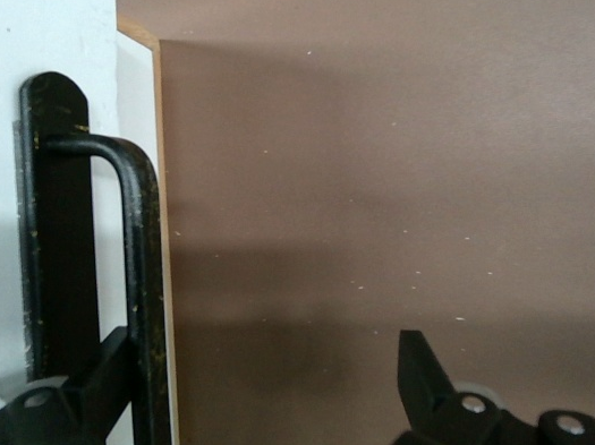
<question>To have my jaws aim straight at the handle located at [138, 254], which way in my camera view: up or down?
[1] down
[2] up</question>
<answer>[2]</answer>
<question>Should the TCP slide left or right to align with the handle located at [138, 254]?
[1] left
[2] right</question>
<answer>[1]</answer>
